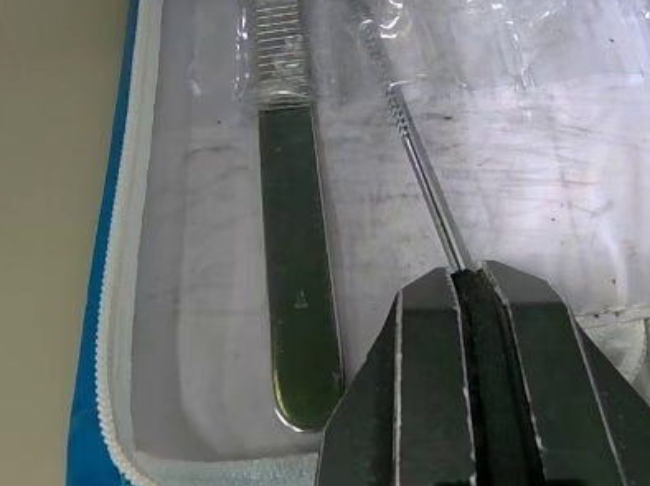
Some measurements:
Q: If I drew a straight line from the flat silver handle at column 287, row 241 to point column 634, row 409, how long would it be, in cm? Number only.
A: 6.5
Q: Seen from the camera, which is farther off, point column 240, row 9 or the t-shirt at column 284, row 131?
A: no t-shirt visible
